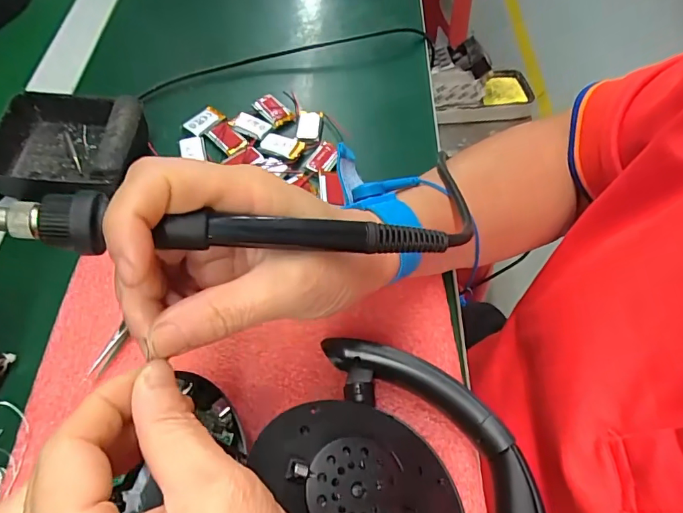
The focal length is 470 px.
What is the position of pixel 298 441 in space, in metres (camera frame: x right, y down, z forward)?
(-0.018, 0.077, 0.194)

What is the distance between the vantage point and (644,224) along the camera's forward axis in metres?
0.230

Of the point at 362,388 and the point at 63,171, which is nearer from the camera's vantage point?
the point at 362,388

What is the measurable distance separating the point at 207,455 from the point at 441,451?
0.140m

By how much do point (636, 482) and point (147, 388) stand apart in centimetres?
18.8

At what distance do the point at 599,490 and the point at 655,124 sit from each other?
0.590 ft

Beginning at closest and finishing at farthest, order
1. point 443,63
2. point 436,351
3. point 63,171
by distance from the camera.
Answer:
point 436,351
point 63,171
point 443,63

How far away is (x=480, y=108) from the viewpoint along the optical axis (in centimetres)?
60.7

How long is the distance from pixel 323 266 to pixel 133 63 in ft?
3.798

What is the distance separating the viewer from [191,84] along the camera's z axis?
1.327 ft

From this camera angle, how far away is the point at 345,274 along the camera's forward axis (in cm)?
19.5

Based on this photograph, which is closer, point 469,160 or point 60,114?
point 469,160

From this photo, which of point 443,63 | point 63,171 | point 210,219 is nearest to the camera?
point 210,219

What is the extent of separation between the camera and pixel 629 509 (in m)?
0.188

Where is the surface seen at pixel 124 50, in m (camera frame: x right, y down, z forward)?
(-0.508, -0.482, 1.082)

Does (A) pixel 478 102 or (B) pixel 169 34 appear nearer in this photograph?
(A) pixel 478 102

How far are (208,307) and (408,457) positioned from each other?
0.109 metres

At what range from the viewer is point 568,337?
0.243m

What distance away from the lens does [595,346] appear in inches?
8.85

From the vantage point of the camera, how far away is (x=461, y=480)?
0.232 metres

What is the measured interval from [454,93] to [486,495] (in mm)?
483

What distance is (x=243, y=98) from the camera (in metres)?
0.418

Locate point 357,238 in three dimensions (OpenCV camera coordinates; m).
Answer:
(0.006, -0.007, 0.182)
